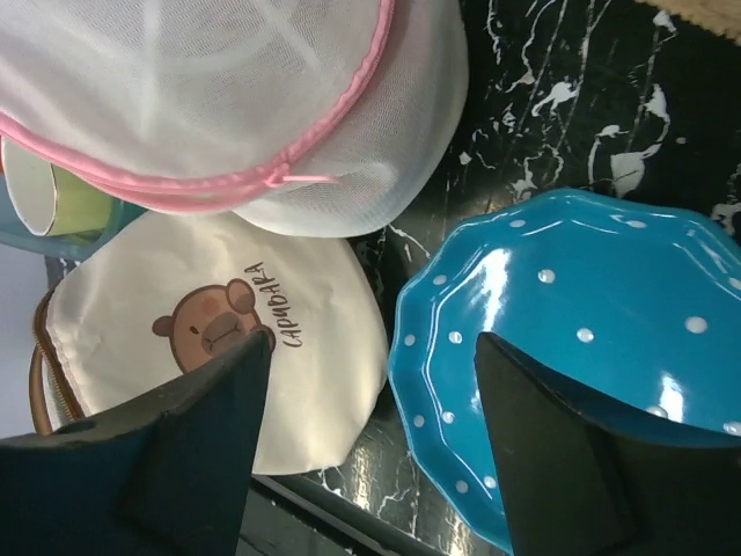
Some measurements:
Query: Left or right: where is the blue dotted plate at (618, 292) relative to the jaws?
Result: right
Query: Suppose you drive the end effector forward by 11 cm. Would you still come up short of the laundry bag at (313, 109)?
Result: nope
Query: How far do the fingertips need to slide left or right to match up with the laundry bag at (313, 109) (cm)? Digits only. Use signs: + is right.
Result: -2.0
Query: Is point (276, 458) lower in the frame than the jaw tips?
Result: yep
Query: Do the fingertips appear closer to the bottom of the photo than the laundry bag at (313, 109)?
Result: yep
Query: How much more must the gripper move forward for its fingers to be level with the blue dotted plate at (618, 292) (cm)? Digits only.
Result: 4.7
